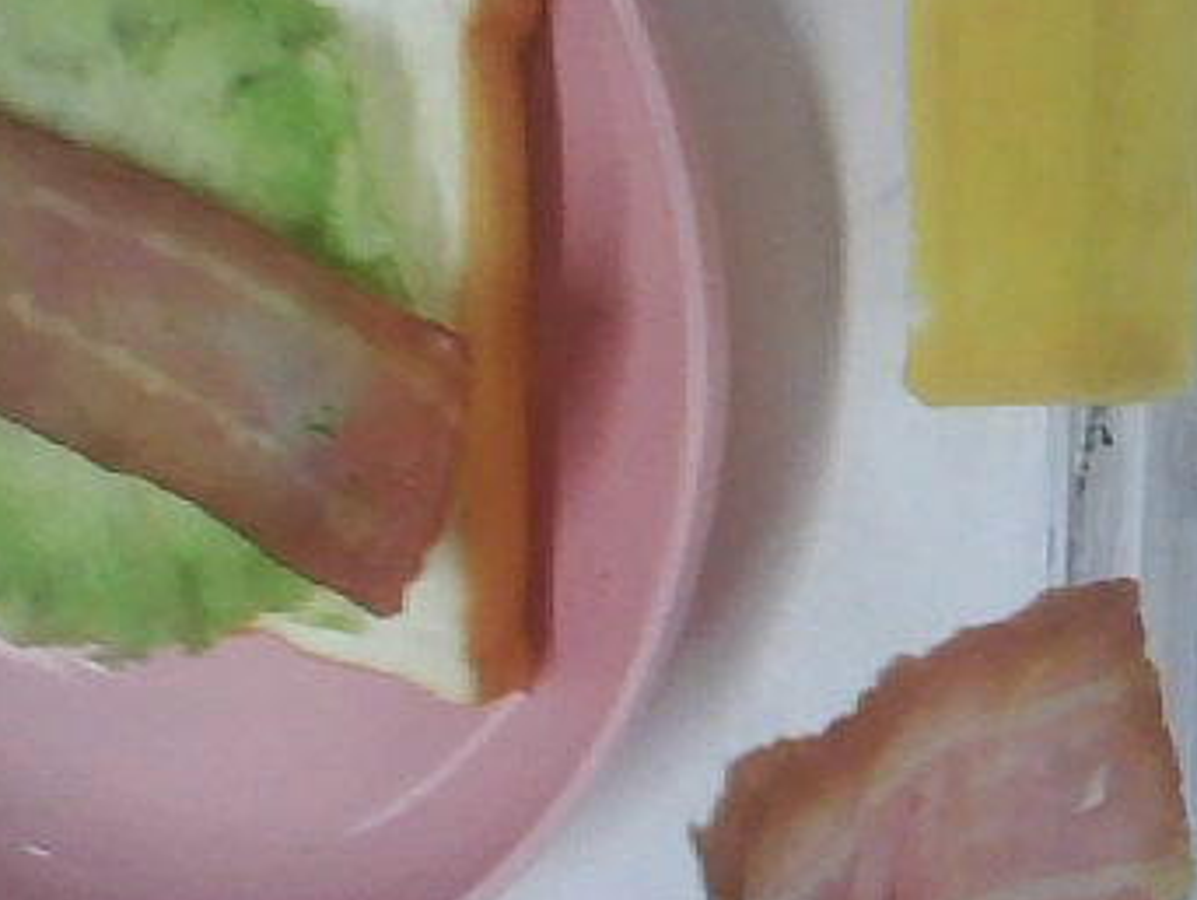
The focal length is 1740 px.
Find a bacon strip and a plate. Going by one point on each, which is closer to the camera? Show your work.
Bacon strip: at (50, 281), depth: about 26.3 cm
Plate: at (229, 831), depth: about 29.5 cm
Comparison: 26.3 < 29.5
Answer: bacon strip
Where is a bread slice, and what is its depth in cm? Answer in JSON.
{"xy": [439, 12], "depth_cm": 24.3}
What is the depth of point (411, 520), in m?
0.241
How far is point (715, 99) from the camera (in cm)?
26.0
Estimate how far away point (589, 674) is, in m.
0.262
